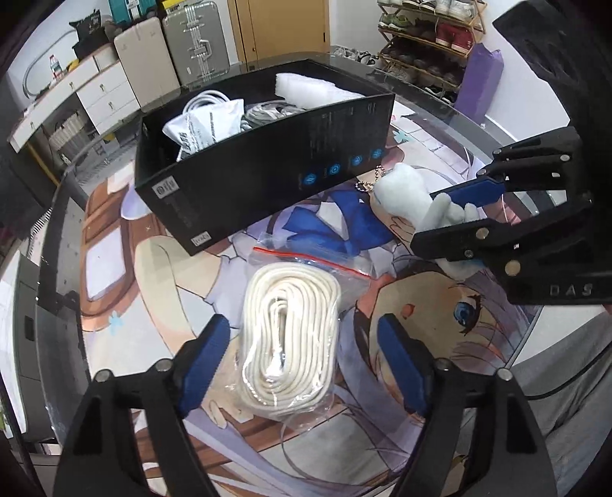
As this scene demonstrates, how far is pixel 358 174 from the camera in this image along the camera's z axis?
0.19 m

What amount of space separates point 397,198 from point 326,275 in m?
0.07

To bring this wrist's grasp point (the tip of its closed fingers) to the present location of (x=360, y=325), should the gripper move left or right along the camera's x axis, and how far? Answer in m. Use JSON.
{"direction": "right", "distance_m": 0.033}

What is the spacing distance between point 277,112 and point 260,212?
84mm

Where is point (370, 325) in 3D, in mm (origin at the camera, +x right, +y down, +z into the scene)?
(39, 41, 129)

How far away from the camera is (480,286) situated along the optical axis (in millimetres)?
135

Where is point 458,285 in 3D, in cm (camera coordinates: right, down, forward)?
(10.7, 2.1, 13.7)

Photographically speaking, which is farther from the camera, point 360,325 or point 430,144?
point 430,144

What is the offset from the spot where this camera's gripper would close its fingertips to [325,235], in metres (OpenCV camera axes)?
(0.015, -0.048, 0.030)

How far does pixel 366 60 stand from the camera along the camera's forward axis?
1.28 meters

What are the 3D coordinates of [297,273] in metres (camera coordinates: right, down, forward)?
(-0.003, 0.010, 0.128)

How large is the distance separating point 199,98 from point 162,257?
0.14 meters

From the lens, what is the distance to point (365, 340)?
12.5 centimetres

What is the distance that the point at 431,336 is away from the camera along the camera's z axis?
4.83 inches

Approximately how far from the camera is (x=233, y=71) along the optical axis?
1.370 ft

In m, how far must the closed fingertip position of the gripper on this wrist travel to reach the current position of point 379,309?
0.05

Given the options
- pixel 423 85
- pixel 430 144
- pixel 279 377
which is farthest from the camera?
pixel 423 85

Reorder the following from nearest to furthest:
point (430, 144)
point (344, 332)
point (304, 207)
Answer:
point (344, 332) → point (304, 207) → point (430, 144)

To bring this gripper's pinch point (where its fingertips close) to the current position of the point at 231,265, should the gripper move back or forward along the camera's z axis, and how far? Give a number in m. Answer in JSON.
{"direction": "forward", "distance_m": 0.022}

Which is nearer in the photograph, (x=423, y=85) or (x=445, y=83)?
(x=445, y=83)

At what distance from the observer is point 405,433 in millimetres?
95

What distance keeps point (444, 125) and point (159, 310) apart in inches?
14.53

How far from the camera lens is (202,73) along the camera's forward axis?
105.6 centimetres

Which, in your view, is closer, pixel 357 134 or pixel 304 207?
pixel 357 134

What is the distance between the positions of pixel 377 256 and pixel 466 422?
132 millimetres

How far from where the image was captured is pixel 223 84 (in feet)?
0.53

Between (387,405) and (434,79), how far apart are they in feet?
5.26
